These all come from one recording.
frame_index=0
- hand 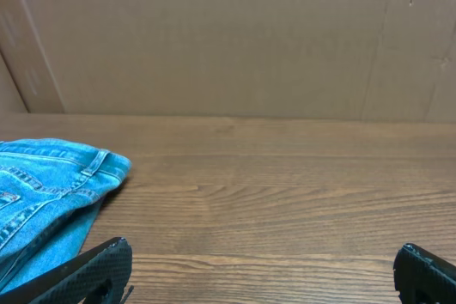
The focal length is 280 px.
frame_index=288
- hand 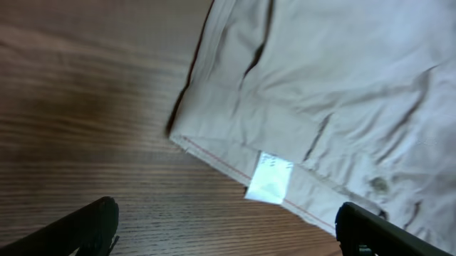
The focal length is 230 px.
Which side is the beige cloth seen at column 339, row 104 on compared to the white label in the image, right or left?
right
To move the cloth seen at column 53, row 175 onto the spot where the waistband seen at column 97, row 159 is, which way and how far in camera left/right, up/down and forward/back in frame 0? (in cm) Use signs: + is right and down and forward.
+3.6, -1.8, +3.0
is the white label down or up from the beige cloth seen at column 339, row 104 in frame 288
down
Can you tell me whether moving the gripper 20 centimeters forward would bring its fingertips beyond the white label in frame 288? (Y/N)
Y
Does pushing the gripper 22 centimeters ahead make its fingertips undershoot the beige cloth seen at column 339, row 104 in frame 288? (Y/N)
N
